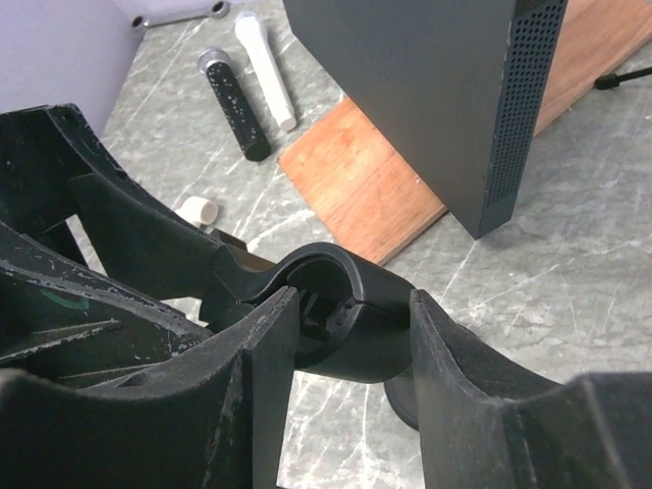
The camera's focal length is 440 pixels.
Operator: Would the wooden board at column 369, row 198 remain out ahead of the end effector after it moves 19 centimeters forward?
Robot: yes
